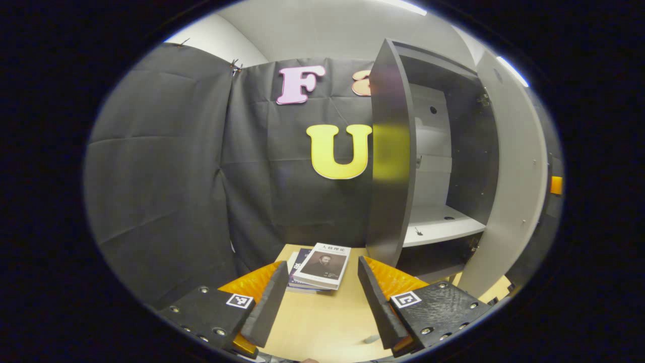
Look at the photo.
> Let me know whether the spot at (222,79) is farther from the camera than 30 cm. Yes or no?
yes
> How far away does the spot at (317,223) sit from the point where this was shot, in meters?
0.891 m
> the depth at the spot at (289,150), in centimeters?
85.1 cm
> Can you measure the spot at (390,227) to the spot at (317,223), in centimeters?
53.2 cm
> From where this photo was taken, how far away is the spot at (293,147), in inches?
33.5 in
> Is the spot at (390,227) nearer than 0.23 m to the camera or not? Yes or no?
no
